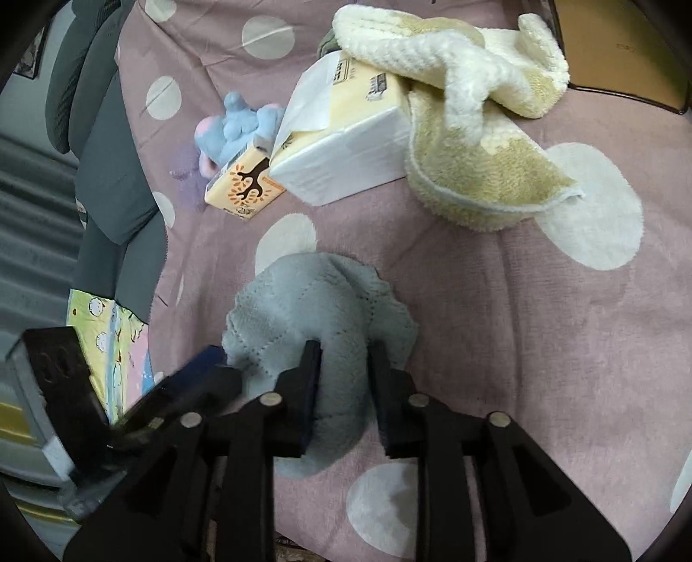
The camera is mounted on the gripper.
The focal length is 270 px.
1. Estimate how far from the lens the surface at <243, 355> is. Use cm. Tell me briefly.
Depth: 13.3 cm.
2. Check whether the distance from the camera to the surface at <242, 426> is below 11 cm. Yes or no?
Yes.
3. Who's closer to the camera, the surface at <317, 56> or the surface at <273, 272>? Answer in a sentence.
It's the surface at <273, 272>.
